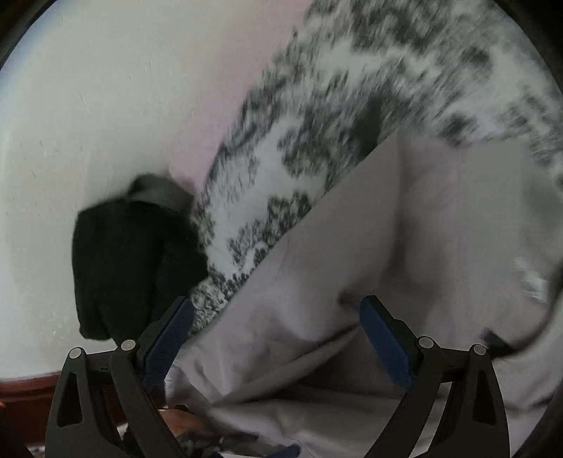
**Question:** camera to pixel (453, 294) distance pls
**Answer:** 10.9cm.

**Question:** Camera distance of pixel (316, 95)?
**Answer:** 16.2cm.

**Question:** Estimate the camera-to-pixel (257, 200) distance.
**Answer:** 20.1cm.

